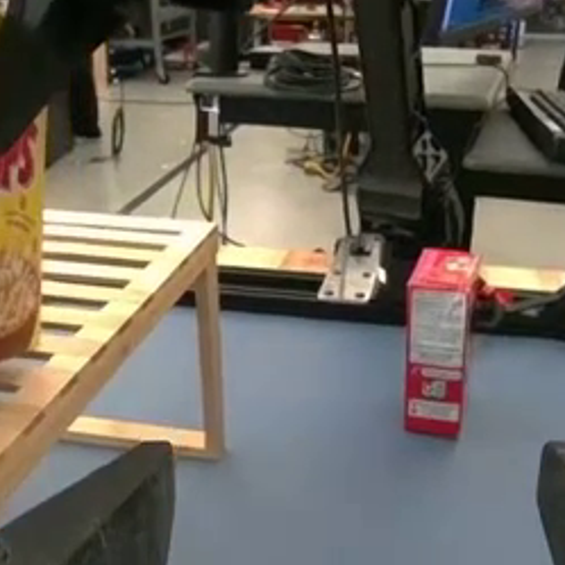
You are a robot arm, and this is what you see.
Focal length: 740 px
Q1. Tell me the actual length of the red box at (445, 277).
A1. I make the red box at (445, 277) about 13.3 cm.

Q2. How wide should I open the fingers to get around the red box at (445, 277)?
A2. It's about 4.1 cm across.

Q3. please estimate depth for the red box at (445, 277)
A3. 49.8 cm from the camera.

